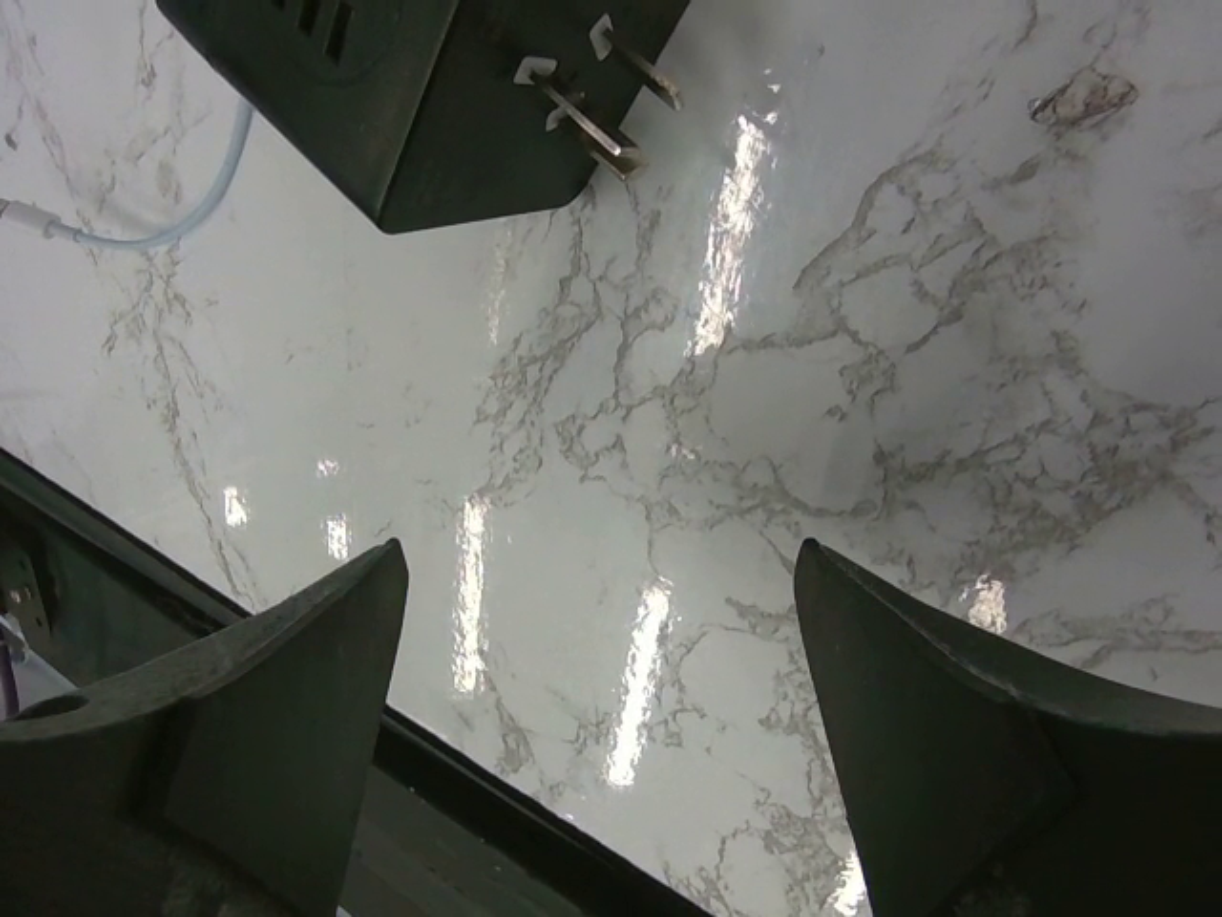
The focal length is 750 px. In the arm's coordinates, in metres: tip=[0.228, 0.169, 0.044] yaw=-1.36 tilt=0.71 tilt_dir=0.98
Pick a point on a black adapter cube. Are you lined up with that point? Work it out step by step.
Black adapter cube: pixel (421, 77)
Spot straight below the gripper: (677, 499)
Offset right in the image ≈ -0.011 m
Offset up in the image ≈ 0.085 m
Image right, in the arm's axes = (cos(yaw), sin(yaw)) = (cos(-1.36), sin(-1.36)) = (0.209, -0.978)
Image up, in the arm's axes = (-sin(yaw), cos(yaw)) = (0.978, 0.209)
Move = offset right × image right + offset up × image up = -0.011 × (0.209, -0.978) + 0.085 × (0.978, 0.209) = (0.081, 0.029) m
Target = tip + move = (0.228, 0.169) + (0.081, 0.029) = (0.309, 0.198) m
Distance to move = √(0.081² + 0.029²) = 0.086 m
Lined up (within 0.02 m)? 0.086 ≥ 0.02, so no
